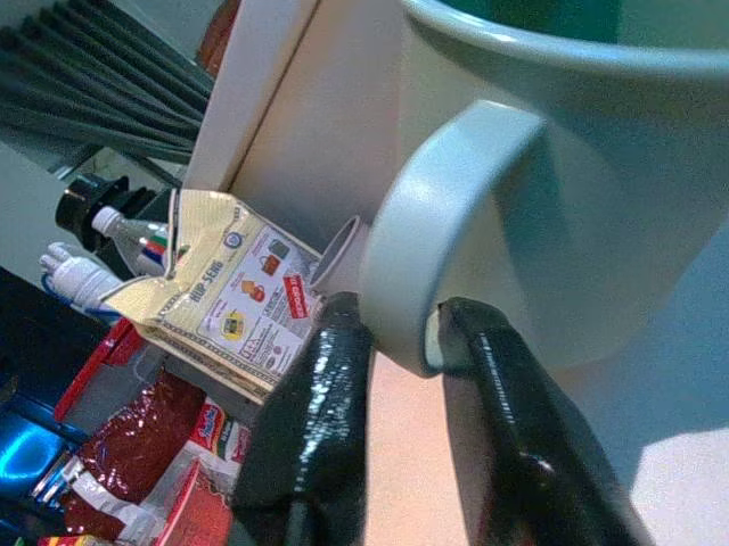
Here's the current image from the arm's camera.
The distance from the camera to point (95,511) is 42 cm.
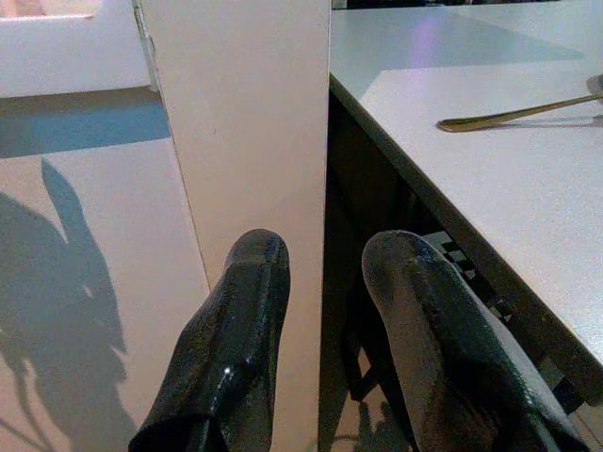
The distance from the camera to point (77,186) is 25 cm.
